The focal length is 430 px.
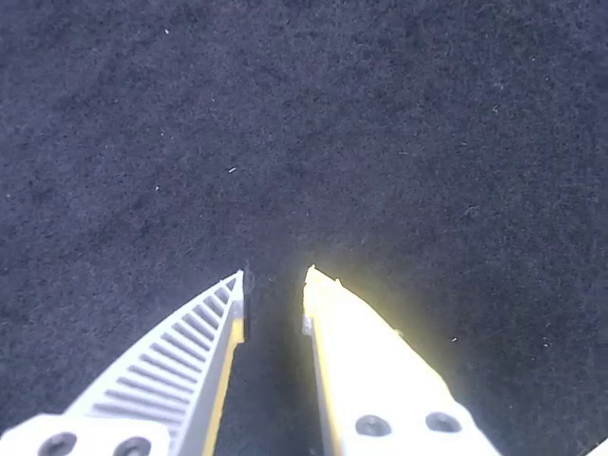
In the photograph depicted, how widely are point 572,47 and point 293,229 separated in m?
0.130

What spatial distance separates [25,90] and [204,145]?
0.063 m

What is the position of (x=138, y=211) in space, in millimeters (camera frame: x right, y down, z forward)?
(-53, -4, 147)

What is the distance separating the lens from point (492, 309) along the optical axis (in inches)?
6.11

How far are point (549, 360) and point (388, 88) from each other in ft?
0.374

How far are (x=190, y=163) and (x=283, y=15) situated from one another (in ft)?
0.209

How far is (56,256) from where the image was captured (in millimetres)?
143

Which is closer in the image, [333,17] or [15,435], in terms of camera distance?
[15,435]

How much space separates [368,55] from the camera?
0.159 meters

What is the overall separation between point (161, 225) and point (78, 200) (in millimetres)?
28

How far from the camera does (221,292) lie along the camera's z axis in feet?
0.389

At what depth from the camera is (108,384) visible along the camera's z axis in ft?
0.278

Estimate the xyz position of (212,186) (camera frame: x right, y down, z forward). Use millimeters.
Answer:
(-28, -12, 150)

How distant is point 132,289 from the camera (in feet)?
0.473

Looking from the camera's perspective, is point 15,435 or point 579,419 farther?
point 579,419

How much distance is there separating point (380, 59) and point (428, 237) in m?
0.068

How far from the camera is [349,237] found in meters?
0.153

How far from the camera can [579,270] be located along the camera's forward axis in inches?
6.30

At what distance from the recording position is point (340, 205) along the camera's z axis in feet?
0.502

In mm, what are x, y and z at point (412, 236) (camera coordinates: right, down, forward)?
(43, 5, 155)
